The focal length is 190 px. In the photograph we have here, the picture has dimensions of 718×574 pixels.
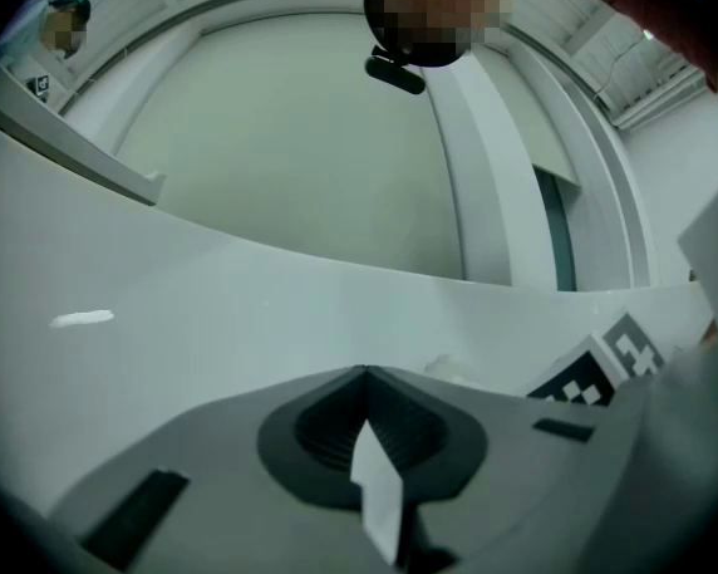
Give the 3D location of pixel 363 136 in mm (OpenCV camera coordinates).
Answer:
(9, -494, 517)

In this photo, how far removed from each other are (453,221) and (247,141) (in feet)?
2.354

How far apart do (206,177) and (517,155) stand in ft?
3.183

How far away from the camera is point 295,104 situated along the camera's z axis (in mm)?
490

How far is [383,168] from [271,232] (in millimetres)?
384

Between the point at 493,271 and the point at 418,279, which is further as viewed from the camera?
the point at 493,271

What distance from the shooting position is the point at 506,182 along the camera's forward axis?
381 mm

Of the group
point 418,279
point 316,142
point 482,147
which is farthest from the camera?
point 316,142

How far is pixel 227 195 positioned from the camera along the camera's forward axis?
0.459m

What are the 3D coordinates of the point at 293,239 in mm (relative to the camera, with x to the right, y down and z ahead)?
(-177, -125, 485)

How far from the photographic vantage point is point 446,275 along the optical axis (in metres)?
0.534

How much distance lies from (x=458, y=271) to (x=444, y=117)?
0.589m

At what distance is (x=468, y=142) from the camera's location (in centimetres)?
43.1

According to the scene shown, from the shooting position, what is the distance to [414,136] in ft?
1.762

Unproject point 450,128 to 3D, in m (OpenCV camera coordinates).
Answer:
(0.319, -0.560, 0.501)

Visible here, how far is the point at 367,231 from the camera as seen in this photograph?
1.675ft

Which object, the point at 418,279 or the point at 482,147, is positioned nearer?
the point at 418,279

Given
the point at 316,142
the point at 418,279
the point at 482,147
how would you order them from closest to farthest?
the point at 418,279, the point at 482,147, the point at 316,142

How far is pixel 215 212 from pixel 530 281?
2.875ft

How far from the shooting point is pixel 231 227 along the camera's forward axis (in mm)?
461

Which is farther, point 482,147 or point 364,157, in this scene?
point 364,157

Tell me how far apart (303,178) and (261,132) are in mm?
248

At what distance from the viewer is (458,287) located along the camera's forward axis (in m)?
0.298
